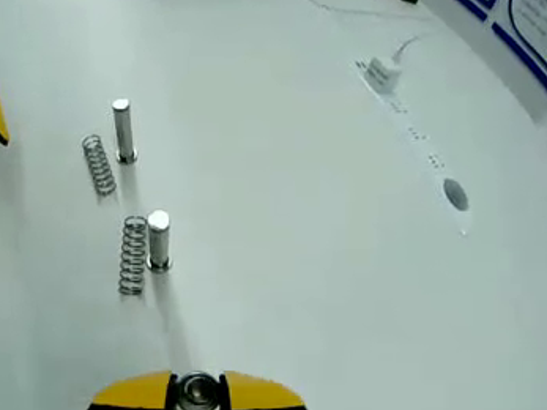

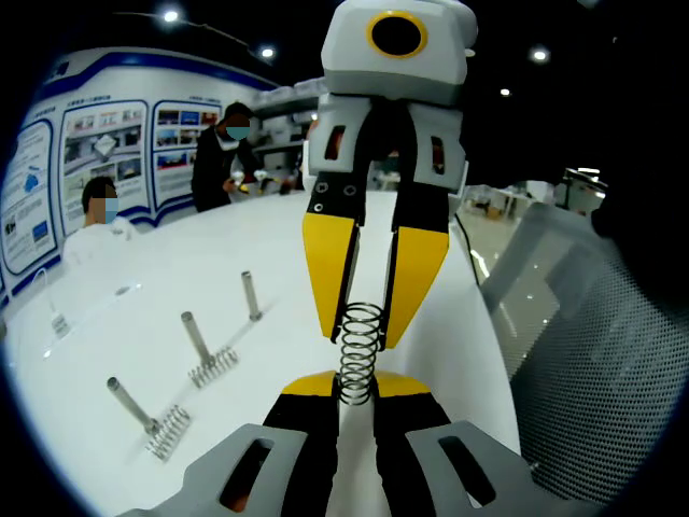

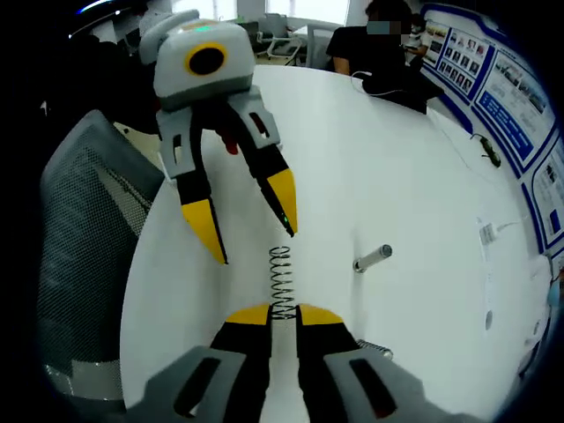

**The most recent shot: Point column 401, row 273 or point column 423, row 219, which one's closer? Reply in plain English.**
Point column 401, row 273.

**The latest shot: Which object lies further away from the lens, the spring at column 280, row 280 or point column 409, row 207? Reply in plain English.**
Point column 409, row 207 is the farther one.

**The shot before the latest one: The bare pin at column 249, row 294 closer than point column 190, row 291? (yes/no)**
Yes.

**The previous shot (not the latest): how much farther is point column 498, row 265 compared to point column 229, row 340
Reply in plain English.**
Something like 0.081 m.

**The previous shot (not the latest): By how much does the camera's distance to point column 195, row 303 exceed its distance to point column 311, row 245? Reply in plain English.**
by 0.179 m

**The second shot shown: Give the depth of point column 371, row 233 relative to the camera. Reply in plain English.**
Close to 0.569 m.

